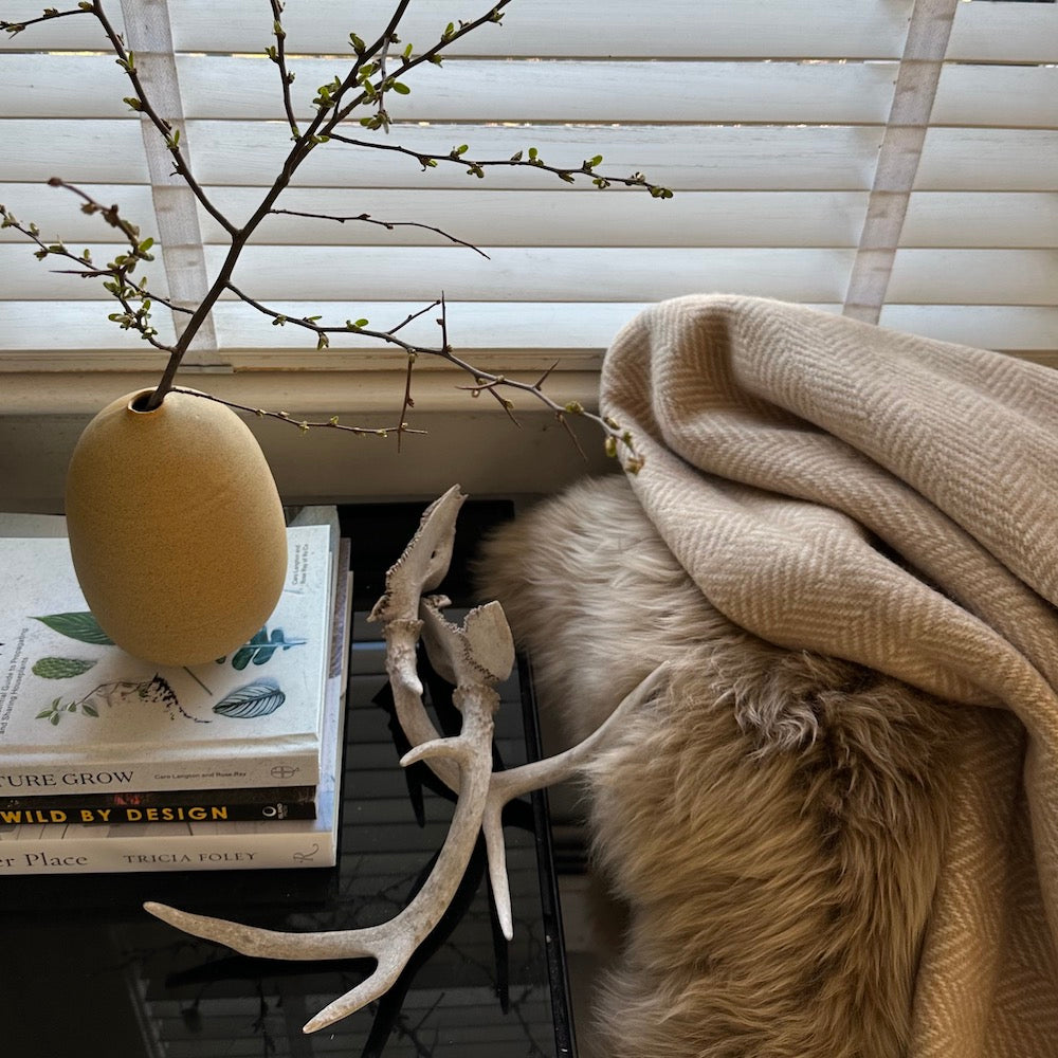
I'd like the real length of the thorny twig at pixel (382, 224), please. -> 5.4 in
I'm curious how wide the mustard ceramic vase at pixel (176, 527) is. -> 5.3 in
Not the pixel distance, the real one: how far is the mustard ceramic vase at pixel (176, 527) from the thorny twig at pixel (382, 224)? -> 9.1 in
